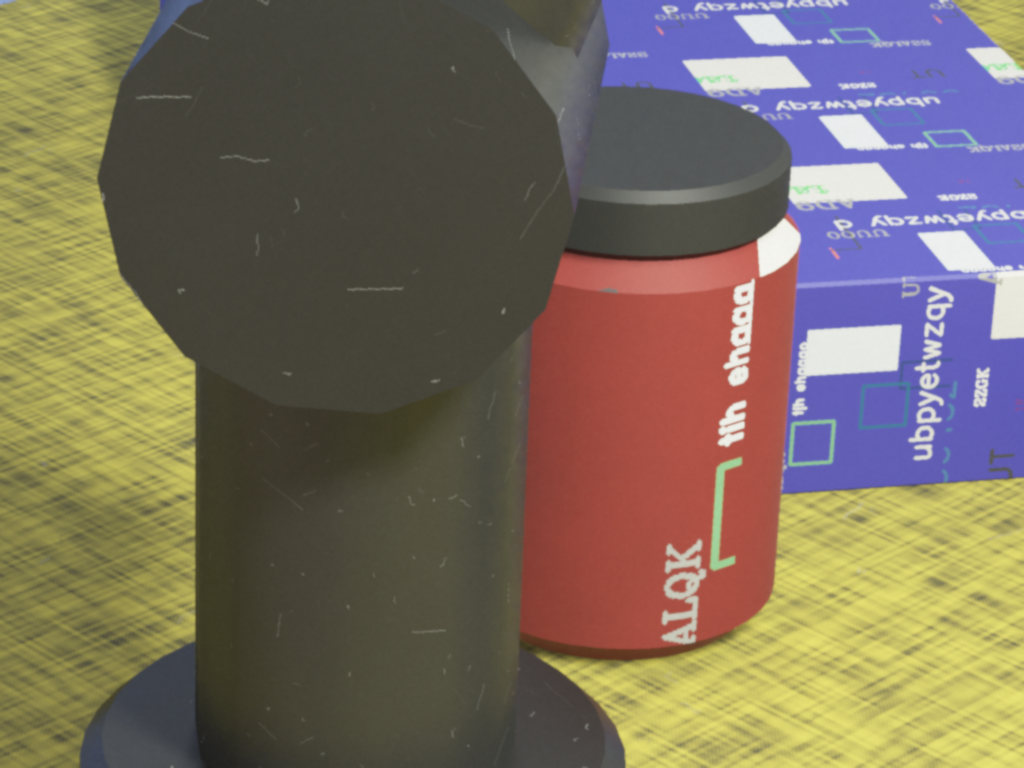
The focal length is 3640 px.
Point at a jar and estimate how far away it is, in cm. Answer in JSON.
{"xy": [662, 384], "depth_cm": 73.0}
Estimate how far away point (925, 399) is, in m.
0.833
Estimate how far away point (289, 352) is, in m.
0.586
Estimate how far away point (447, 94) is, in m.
0.565
